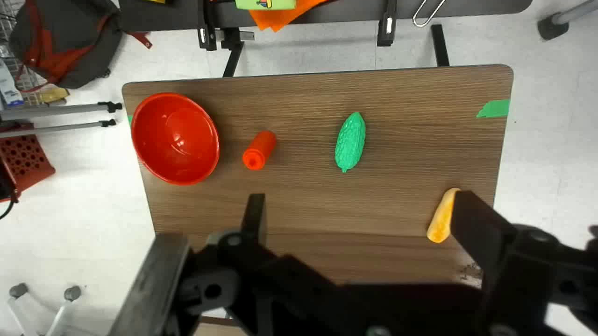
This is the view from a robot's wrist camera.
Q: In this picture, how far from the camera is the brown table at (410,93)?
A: 524 mm
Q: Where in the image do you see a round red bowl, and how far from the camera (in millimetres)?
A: (174,138), 612 mm
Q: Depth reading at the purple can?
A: no purple can in this image
